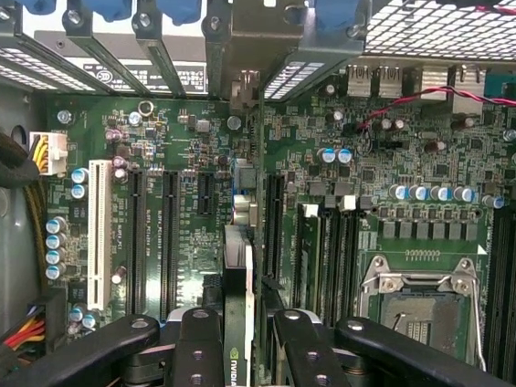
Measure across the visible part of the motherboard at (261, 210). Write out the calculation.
Real span ≈ 27.2 cm
Opposite edges: (48, 197), (493, 226)
Span in the image = sqrt((493 - 48)^2 + (226 - 197)^2) = 446 px
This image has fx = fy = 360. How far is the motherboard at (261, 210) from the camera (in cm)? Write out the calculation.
Depth = focal length * real span / span in the image = 360 * 27.2 / 446 = 22.0 cm
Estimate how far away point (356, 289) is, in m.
0.22
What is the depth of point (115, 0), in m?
0.09
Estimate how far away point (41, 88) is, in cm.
19.5
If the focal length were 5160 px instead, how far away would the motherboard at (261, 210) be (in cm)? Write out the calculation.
Depth = focal length * real span / span in the image = 5160 * 27.2 / 446 = 314.7 cm
